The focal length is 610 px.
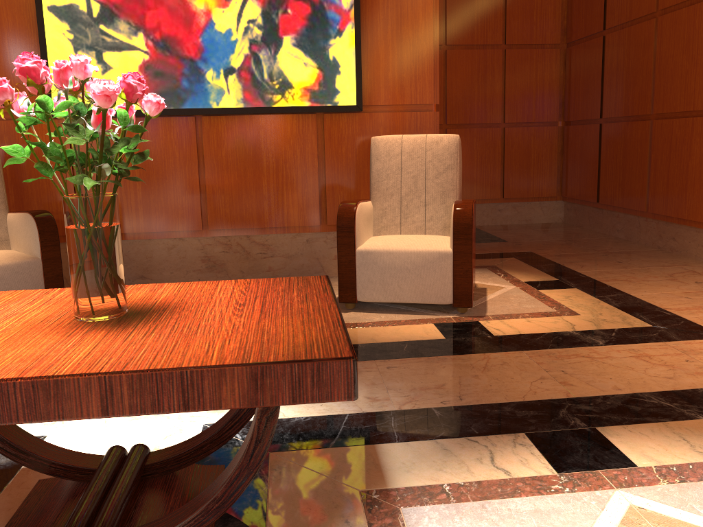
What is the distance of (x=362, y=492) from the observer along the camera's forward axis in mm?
1630

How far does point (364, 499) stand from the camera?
1.59m

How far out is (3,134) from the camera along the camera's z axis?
387cm

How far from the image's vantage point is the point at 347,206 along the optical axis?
336 centimetres

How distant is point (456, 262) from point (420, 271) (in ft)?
0.64

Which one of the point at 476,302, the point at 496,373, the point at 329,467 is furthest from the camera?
the point at 476,302

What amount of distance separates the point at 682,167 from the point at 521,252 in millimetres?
1338

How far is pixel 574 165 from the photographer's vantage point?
6.30 m

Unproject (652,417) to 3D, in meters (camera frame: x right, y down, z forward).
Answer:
(1.00, 0.59, 2.01)

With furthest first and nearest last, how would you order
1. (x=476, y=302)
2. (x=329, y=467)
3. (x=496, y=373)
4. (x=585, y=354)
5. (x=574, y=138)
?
(x=574, y=138) → (x=476, y=302) → (x=585, y=354) → (x=496, y=373) → (x=329, y=467)

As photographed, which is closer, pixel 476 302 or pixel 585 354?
pixel 585 354

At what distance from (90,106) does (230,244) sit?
2.86 metres

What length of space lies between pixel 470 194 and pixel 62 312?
5.44 meters

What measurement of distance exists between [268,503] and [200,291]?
1.92 feet

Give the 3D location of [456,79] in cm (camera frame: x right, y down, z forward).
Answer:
(109, -166, 630)

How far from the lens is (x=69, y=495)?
157 cm

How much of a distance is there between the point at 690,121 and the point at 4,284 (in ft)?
15.2

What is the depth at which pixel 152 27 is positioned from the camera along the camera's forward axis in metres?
3.80

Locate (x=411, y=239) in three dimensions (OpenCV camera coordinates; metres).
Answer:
(0.33, 0.00, 3.39)

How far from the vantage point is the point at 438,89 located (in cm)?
416

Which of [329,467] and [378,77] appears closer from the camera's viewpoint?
[329,467]

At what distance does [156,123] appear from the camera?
3.96m

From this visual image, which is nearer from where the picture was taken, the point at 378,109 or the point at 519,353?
the point at 519,353
